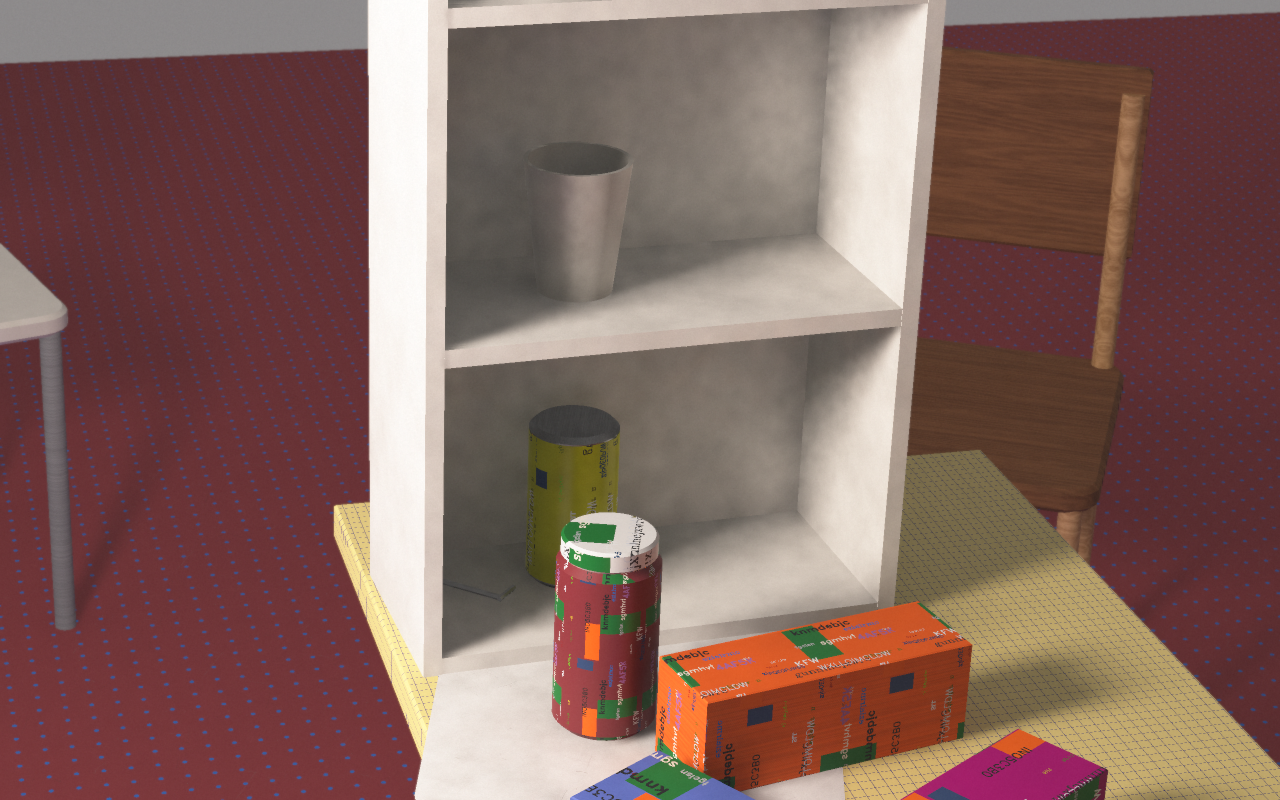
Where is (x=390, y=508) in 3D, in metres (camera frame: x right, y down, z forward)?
(-0.177, 0.077, 1.880)

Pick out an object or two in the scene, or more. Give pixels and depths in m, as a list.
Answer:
- can [567,478]: 1.891 m

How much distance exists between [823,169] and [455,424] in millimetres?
330

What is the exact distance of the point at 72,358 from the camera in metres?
4.45

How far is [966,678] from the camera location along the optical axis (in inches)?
69.38

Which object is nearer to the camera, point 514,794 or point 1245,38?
point 514,794

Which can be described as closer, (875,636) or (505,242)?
(875,636)

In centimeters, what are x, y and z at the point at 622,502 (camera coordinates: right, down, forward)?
(-1.3, 7.8, 201.4)

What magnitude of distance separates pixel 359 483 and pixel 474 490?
2.10 metres

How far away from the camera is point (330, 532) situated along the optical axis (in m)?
3.89

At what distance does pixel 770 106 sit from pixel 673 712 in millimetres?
470

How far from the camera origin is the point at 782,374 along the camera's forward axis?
6.612 ft

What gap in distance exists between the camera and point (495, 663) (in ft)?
6.06

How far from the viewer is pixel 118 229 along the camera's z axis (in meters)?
5.03

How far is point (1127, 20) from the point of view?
672.3 cm

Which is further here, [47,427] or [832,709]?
[47,427]

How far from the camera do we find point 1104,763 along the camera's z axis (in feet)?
5.78

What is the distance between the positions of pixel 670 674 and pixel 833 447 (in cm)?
33.2
